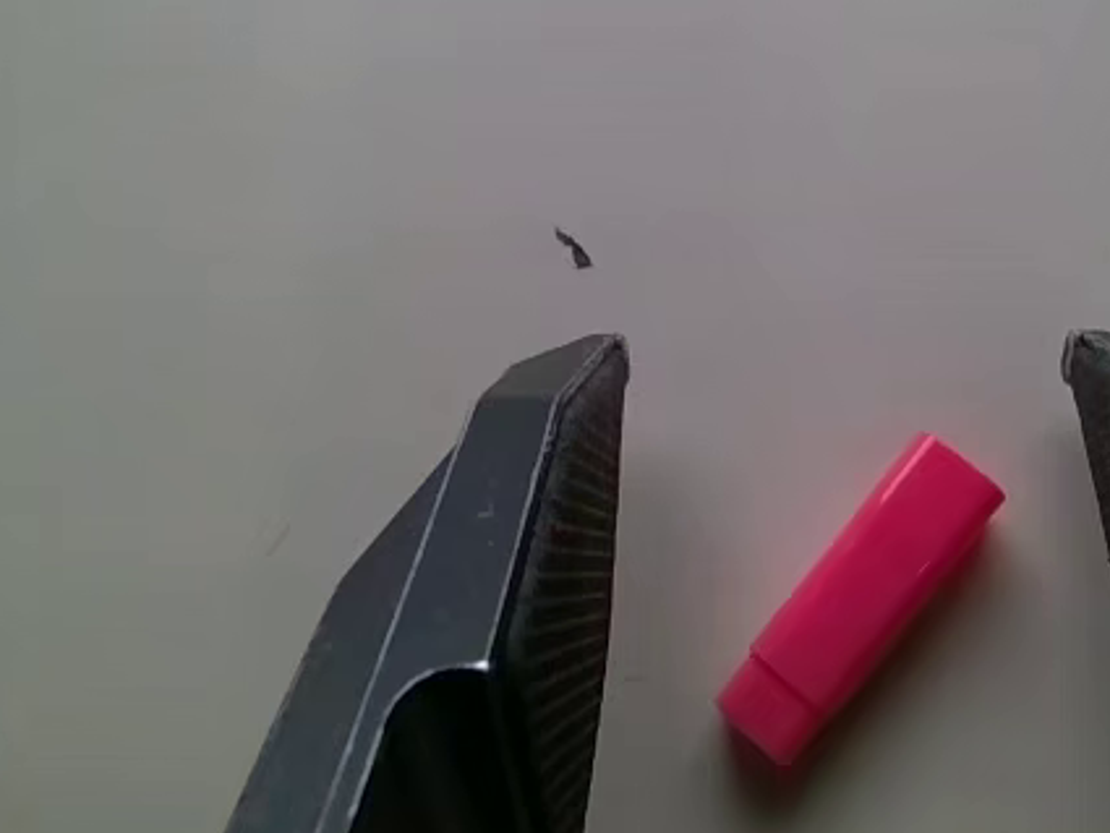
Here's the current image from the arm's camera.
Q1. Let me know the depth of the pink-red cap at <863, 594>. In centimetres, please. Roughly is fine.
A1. 10

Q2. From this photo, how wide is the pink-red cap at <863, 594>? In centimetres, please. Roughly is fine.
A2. 1

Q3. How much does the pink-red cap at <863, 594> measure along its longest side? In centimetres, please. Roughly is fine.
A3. 4

